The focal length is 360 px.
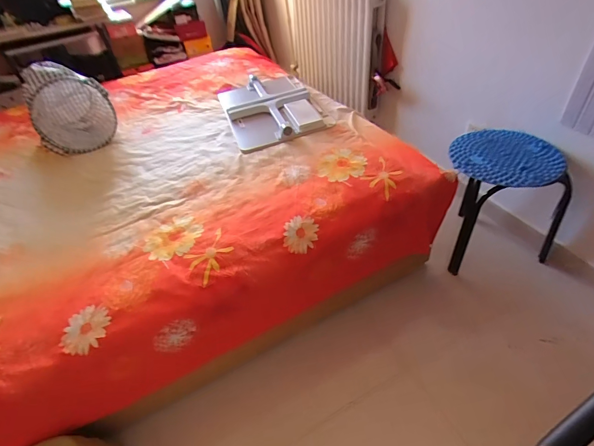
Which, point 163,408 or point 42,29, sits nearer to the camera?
point 163,408

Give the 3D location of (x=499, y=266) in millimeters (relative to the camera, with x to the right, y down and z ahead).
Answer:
(846, 180, 1487)

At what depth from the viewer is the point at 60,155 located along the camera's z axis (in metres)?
1.461

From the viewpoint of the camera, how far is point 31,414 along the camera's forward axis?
85.5 centimetres

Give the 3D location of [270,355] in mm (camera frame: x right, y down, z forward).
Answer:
(-108, 527, 1421)

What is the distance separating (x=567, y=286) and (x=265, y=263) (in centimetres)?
112.7

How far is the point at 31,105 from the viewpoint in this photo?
144.5cm

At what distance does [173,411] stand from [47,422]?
42.4 centimetres

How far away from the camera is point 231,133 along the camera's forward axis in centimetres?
150.4

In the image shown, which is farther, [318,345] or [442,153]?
[442,153]

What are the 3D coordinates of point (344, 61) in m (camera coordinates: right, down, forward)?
(0.270, -0.922, 2.036)

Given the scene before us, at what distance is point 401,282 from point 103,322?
1.099 m

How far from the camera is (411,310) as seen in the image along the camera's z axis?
153.1 centimetres

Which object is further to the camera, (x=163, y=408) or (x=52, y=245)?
(x=163, y=408)

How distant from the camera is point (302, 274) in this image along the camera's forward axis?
1.078m

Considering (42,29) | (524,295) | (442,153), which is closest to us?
(524,295)

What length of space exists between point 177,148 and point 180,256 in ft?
2.066

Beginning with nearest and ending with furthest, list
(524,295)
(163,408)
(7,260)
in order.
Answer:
(7,260), (163,408), (524,295)

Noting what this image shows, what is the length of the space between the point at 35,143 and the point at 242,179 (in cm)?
108.5

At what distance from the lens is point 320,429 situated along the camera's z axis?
106.8 cm

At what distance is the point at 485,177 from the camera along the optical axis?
1187 millimetres

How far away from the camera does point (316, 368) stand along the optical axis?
58.54 inches

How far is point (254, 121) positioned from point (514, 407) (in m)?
1.390
